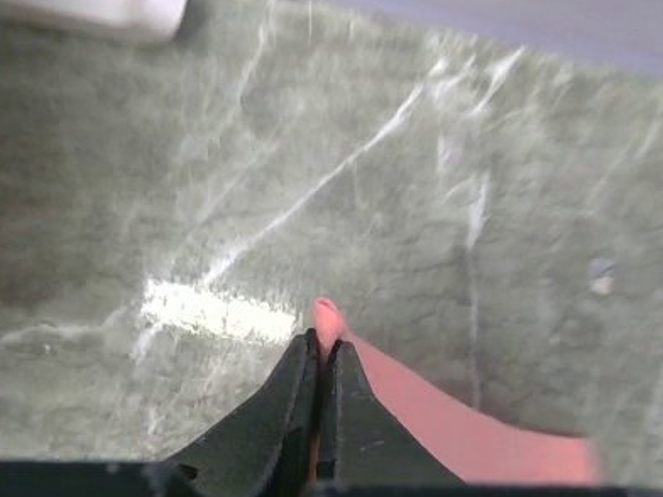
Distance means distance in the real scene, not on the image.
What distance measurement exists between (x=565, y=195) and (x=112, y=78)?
195 mm

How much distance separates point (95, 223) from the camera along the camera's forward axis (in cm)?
27.4

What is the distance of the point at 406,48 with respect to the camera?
282mm

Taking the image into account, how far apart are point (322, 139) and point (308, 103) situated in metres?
0.016

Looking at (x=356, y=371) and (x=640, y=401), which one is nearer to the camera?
(x=356, y=371)

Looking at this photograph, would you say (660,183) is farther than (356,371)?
Yes

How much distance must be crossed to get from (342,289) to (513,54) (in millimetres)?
123

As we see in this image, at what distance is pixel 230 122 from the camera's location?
0.278 meters

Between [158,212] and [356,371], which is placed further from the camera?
[158,212]

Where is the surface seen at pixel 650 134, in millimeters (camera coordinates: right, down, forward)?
(136, -49, 279)

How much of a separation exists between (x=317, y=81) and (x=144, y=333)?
4.95 inches

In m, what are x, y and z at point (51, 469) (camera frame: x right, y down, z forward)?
(-0.014, 0.011, 0.034)

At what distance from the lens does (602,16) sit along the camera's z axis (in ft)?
0.919

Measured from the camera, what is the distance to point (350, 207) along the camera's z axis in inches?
10.82

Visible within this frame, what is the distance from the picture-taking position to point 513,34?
28.2cm

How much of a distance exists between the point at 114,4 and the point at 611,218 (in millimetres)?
218

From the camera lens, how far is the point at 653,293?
27.1 centimetres

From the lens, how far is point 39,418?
0.870 ft

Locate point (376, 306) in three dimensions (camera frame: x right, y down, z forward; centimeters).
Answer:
(1.9, 2.4, 27.1)

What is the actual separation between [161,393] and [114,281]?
1.94 inches

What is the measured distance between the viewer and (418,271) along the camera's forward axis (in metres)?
0.272
